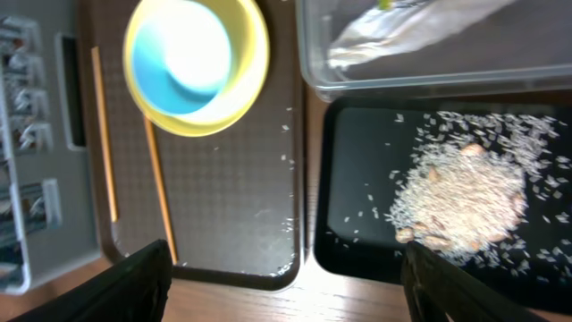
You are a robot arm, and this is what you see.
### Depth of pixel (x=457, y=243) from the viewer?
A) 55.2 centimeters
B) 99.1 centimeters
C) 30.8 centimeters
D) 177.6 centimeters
C

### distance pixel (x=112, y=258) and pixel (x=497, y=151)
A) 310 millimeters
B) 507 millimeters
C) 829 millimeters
B

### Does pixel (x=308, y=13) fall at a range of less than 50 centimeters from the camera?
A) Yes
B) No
A

